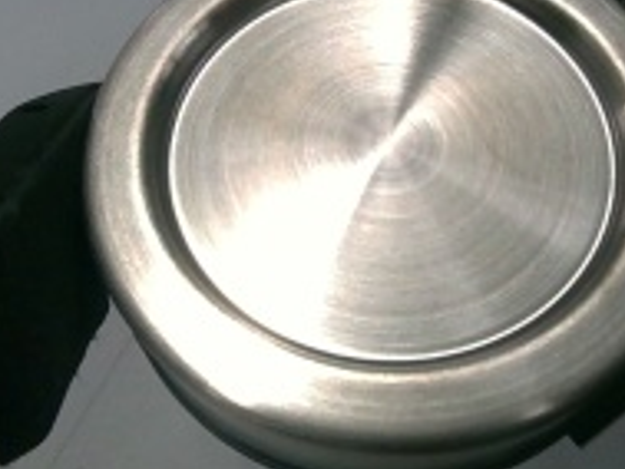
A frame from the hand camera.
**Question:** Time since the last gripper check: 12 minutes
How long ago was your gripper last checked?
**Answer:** My gripper was last checked 12 minutes ago.

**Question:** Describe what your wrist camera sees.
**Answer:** A round, brushed metal object with a raised rim fills most of the view, shown very close up. Dark parts show at the left edge and the lower right corner, and the surface behind is plain grey.

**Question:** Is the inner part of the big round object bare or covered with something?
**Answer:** It is bare, with nothing resting on it.

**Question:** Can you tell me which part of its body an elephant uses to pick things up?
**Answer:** An elephant uses its trunk to pick things up.

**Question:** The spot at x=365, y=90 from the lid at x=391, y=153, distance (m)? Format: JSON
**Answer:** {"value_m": 0.009}

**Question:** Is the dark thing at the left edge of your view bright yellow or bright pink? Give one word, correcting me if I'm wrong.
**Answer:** Black

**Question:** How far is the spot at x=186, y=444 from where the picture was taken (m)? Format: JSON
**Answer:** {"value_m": 0.231}

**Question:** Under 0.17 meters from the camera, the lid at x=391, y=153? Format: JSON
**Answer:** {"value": true}

